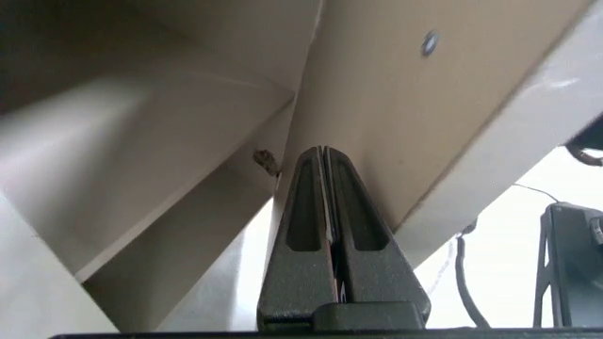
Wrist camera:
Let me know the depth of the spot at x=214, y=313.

Depth: 64.9 centimetres.

